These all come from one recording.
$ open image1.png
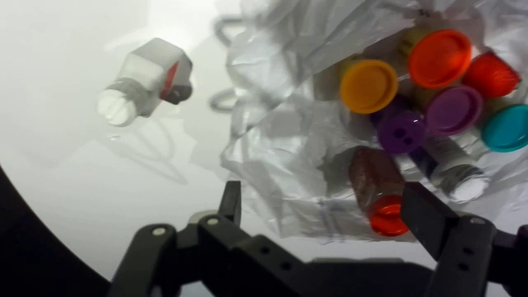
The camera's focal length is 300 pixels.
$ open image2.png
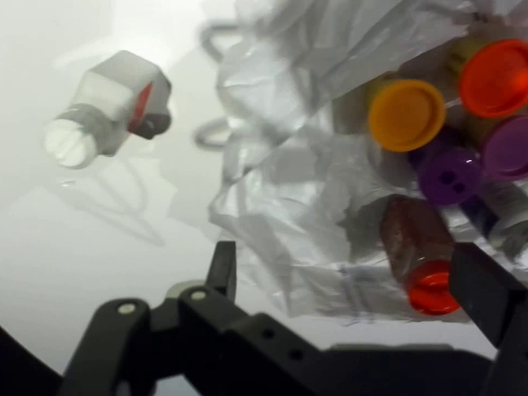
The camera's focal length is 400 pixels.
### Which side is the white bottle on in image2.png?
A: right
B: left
B: left

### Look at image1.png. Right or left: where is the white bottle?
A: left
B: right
A: left

